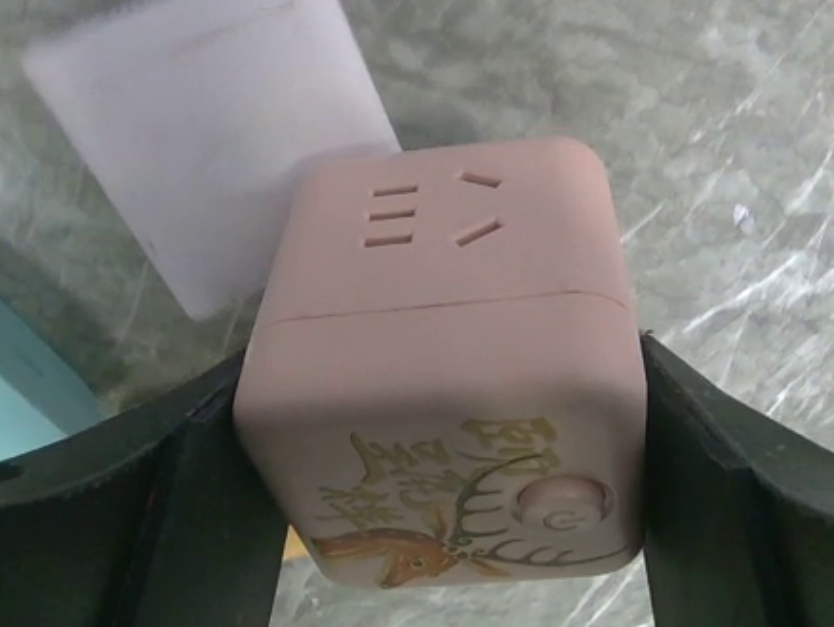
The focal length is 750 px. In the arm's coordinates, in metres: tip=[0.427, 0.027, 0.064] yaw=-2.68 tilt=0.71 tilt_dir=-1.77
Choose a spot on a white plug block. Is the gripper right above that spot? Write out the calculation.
White plug block: at (208, 138)
Going straight down, the gripper lands at: (470, 345)
Error right in the picture ≈ -0.042 m
Error up in the picture ≈ 0.040 m
Picture right, in the arm's axes = (cos(yaw), sin(yaw)) = (cos(-2.68), sin(-2.68)) = (-0.895, -0.445)
Picture up, in the arm's axes = (-sin(yaw), cos(yaw)) = (0.445, -0.895)
Move = error right * picture right + error up * picture up = -0.042 * (-0.895, -0.445) + 0.040 * (0.445, -0.895) = (0.055, -0.017) m
Target = tip + move = (0.427, 0.027) + (0.055, -0.017) = (0.482, 0.010) m
Distance to move = sqrt(0.055^2 + (-0.017)^2) = 0.058 m
Lined up (within 0.02 m)? 0.058 >= 0.02, so no
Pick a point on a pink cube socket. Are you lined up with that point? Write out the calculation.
Pink cube socket: at (448, 347)
Going straight down, the gripper lands at: (470, 345)
Error right in the picture ≈ -0.019 m
Error up in the picture ≈ 0.020 m
Picture right, in the arm's axes = (cos(yaw), sin(yaw)) = (cos(-2.68), sin(-2.68)) = (-0.895, -0.445)
Picture up, in the arm's axes = (-sin(yaw), cos(yaw)) = (0.445, -0.895)
Move = error right * picture right + error up * picture up = -0.019 * (-0.895, -0.445) + 0.020 * (0.445, -0.895) = (0.026, -0.009) m
Target = tip + move = (0.427, 0.027) + (0.026, -0.009) = (0.453, 0.018) m
Distance to move = sqrt(0.026^2 + (-0.009)^2) = 0.028 m
Lined up (within 0.02 m)? 0.028 >= 0.02, so no
